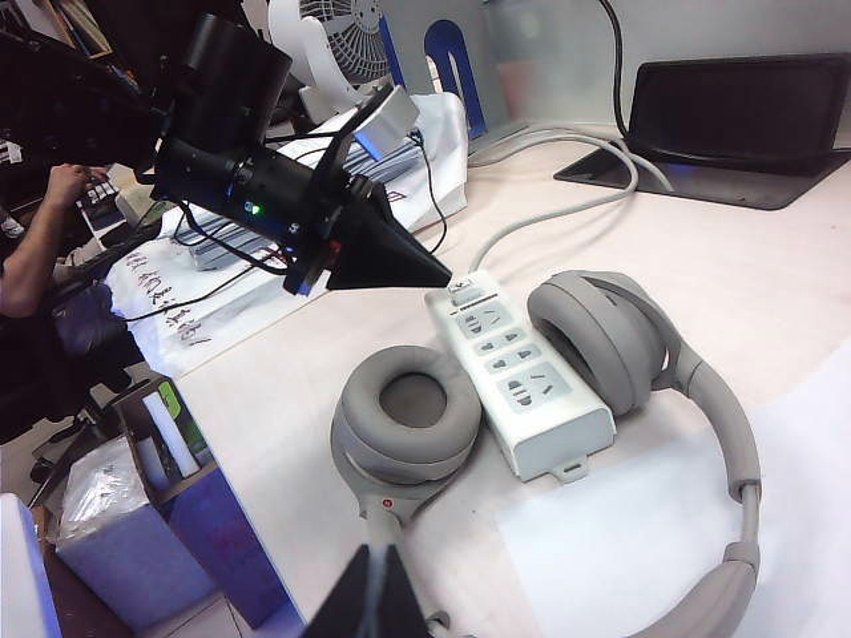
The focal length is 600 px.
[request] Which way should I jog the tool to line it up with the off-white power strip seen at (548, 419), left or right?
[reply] right
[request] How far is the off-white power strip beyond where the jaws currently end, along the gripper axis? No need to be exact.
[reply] around 7 in
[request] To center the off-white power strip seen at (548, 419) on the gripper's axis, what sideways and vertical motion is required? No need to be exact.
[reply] 3 in right, then 5 in down
